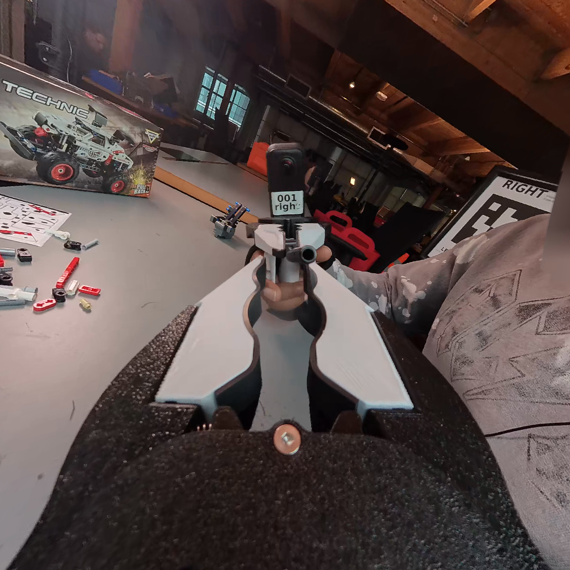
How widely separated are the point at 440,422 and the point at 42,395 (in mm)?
227

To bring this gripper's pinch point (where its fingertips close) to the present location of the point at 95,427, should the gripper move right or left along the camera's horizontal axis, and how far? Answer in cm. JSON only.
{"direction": "left", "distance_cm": 4.5}

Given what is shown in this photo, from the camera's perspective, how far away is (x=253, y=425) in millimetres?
208

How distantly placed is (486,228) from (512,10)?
13.213 feet

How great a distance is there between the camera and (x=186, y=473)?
0.152 feet

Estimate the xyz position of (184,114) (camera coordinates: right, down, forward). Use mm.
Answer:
(-1644, -2799, 3924)

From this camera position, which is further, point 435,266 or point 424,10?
point 424,10

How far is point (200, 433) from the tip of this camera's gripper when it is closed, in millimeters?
112

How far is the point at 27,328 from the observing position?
0.621 feet

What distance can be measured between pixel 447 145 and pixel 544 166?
1.935 m

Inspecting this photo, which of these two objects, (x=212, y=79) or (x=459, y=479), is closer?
(x=459, y=479)

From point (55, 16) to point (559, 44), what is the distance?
4.779 metres

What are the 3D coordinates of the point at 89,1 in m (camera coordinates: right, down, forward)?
(-2.055, -2.981, 2.518)

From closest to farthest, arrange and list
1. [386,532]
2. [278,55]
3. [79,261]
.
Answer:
[386,532] < [79,261] < [278,55]

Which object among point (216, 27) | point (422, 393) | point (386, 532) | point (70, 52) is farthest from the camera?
point (216, 27)

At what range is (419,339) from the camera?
1.387ft

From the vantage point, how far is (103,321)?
22.6 centimetres

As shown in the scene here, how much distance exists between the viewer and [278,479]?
0.150ft

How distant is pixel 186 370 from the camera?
0.232 feet

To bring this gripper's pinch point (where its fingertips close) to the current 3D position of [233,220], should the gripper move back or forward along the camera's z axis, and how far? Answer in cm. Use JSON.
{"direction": "forward", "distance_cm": 37.5}

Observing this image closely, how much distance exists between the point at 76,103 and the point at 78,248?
0.764 feet

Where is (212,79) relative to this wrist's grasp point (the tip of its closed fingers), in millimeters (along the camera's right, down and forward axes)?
(-1259, -3561, 4012)

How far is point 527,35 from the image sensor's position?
108.89 inches

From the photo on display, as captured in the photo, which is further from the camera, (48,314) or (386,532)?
(48,314)

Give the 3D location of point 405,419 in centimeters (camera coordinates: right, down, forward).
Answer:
(3.0, 3.3, 6.0)

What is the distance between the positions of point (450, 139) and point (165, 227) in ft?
20.836

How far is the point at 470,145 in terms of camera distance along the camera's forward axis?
4.402m
